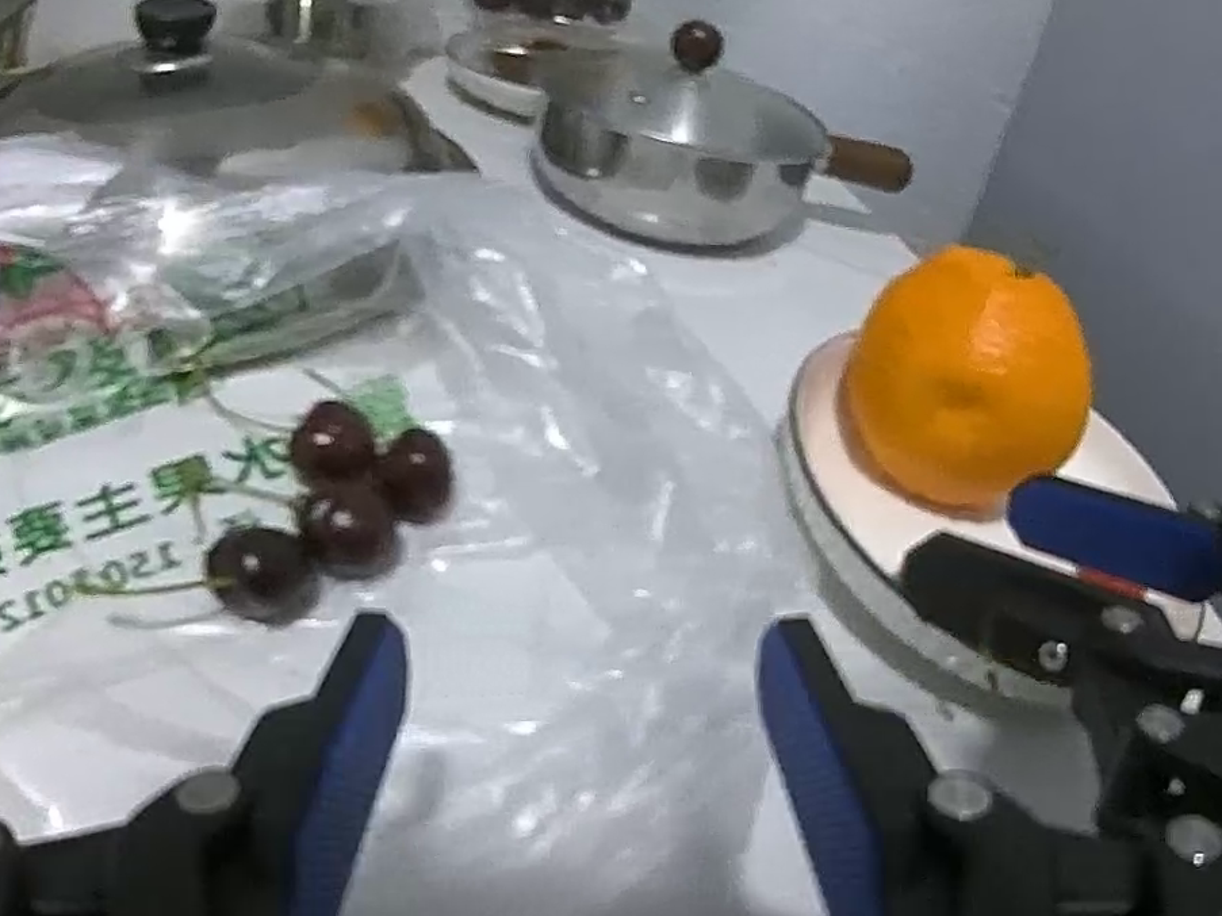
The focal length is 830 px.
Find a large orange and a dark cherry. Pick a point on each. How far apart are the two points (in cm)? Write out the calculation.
Large orange: pixel (968, 376), depth ≈ 24.9 cm
Dark cherry: pixel (418, 462), depth ≈ 24.5 cm
Gap in the image plane ≈ 17.7 cm
Depth gap = 24.9 - 24.5 = 0.4 cm
Straight-line distance = √(gap in the image plane² + depth gap²) = √(17.7² + 0.4²) = 17.7 cm
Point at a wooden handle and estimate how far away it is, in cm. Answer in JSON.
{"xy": [862, 163], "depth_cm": 45.1}
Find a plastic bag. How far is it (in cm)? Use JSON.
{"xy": [65, 364], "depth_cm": 25.0}
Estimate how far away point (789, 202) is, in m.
0.42
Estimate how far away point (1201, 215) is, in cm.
42.0
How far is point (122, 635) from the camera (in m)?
0.20
